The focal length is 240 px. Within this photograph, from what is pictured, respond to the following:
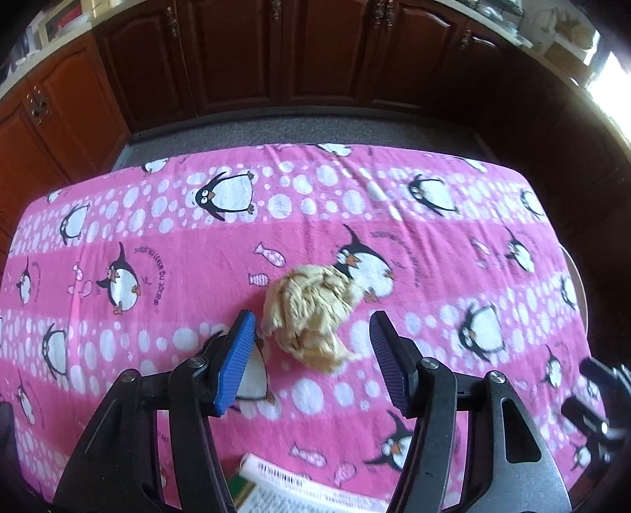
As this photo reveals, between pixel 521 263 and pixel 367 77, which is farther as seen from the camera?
pixel 367 77

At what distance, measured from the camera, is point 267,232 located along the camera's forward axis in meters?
0.177

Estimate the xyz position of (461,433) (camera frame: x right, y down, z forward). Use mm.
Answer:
(113, 132, 121)

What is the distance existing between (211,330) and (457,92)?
58.12 inches

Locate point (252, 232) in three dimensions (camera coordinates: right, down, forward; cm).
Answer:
(-4.4, -1.9, 17.6)

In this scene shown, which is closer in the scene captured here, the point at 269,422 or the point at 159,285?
the point at 269,422

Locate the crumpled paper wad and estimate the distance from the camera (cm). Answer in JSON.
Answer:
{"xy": [310, 313], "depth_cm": 11.5}

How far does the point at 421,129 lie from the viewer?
44.59 inches

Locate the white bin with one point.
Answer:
[577, 283]

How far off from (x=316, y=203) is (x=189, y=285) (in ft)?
0.378

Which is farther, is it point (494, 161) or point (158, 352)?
point (494, 161)

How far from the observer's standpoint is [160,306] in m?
0.147

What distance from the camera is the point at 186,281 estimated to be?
15.7 cm

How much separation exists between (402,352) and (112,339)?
193 mm

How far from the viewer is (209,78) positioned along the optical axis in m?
0.757

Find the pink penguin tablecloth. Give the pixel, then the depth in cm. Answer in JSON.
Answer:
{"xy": [158, 220], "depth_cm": 17.4}

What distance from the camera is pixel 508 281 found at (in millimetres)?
178

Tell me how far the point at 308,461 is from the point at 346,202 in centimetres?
19.4

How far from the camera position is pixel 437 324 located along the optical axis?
15.8 cm

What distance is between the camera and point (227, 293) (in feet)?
0.513
